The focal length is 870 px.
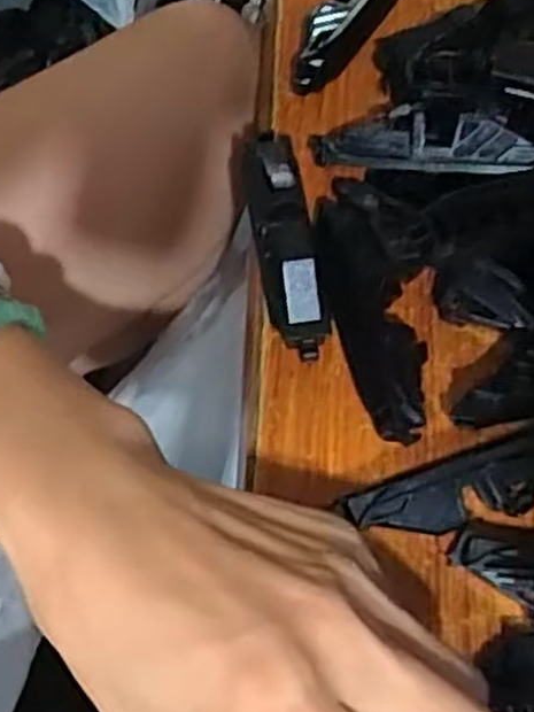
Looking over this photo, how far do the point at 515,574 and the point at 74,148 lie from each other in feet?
0.718

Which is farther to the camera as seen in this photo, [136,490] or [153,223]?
[153,223]

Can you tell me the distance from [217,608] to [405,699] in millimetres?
44

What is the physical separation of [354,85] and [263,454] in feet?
0.500

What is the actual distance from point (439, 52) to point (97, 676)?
23.5 centimetres

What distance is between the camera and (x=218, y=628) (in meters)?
0.188

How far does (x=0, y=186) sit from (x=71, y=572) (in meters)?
0.188

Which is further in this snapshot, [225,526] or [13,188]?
[13,188]

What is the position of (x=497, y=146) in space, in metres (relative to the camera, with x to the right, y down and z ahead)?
(0.072, -0.067, 0.287)

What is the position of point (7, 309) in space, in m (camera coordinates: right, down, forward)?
(-0.077, -0.014, 0.248)

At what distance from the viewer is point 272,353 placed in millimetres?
283

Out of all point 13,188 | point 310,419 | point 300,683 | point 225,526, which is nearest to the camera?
point 300,683

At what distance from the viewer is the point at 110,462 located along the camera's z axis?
22.2 centimetres

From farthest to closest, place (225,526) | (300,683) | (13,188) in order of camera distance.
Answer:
1. (13,188)
2. (225,526)
3. (300,683)

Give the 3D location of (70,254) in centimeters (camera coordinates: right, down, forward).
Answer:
(-8.3, -4.3, 35.4)

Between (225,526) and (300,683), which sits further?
(225,526)

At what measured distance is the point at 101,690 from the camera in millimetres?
201

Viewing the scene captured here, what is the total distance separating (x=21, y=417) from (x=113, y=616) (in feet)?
0.199

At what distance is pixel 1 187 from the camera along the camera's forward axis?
1.100 ft

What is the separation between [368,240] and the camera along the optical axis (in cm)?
29.2

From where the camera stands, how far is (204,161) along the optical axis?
0.354 metres

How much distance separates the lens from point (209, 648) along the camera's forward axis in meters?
0.187

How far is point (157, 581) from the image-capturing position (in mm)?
195
